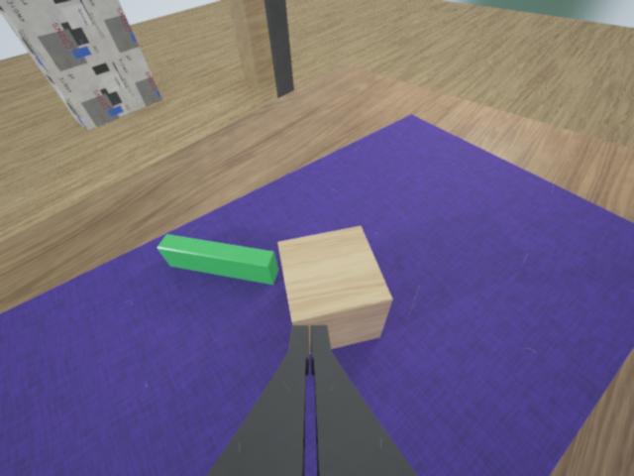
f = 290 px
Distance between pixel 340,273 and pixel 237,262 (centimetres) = 9
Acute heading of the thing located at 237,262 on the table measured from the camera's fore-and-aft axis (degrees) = 75
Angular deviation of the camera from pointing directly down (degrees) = 40
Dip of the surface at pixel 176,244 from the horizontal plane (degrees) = 1
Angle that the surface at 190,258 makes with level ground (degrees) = 89
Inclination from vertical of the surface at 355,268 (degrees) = 90
